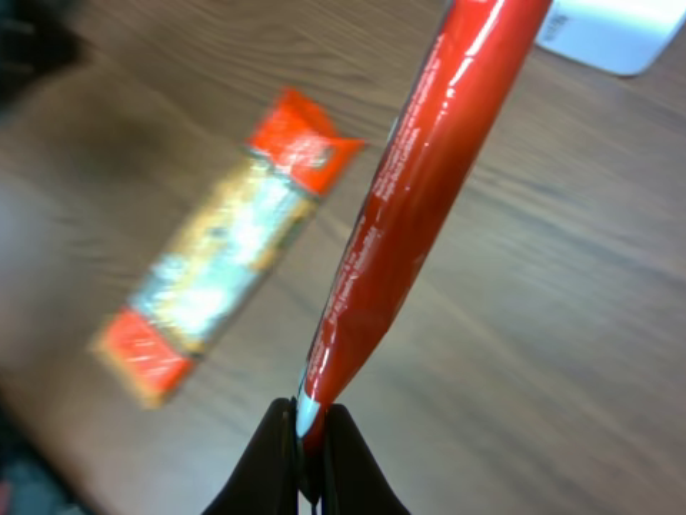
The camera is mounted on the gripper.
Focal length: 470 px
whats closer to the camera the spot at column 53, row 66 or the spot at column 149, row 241 The spot at column 53, row 66 is closer to the camera.
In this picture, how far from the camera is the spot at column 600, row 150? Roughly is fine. Around 369mm.
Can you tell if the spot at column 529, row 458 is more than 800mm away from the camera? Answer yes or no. no
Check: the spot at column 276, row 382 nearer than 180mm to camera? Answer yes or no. no
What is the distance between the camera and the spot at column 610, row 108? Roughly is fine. Maybe 370mm.
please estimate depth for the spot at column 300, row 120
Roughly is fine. 392mm, roughly.
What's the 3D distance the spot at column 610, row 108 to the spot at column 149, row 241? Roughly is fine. I'd say 421mm.
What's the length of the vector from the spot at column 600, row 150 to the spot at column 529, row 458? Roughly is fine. It's about 243mm.
